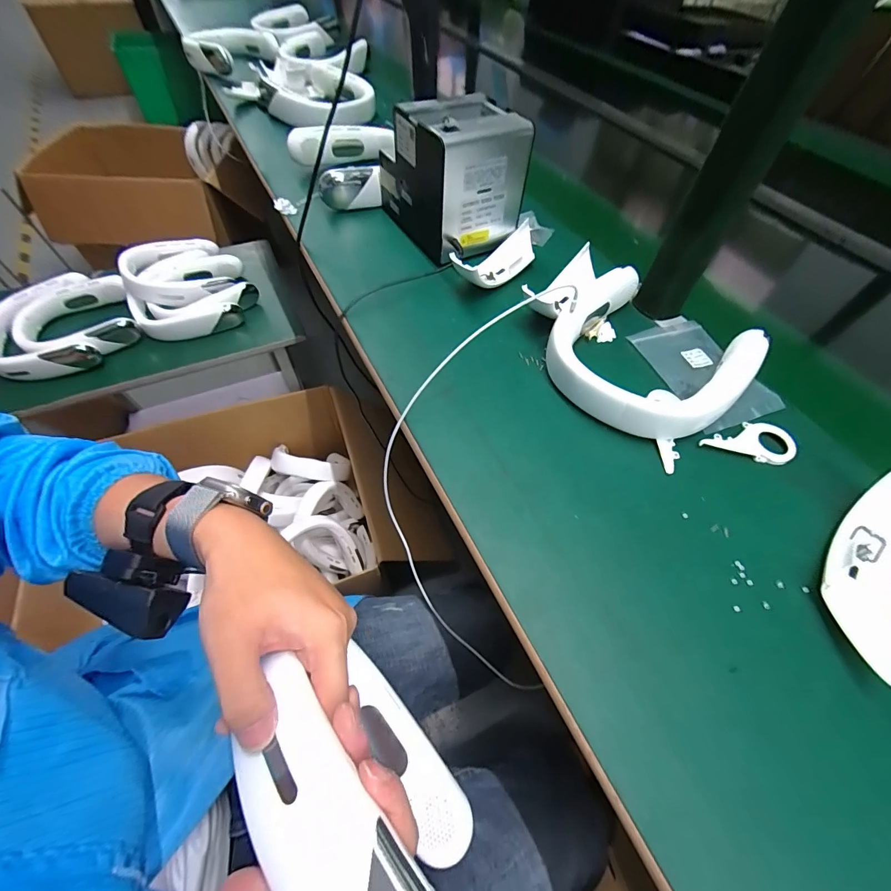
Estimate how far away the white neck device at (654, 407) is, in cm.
41.6
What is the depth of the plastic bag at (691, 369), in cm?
44.0
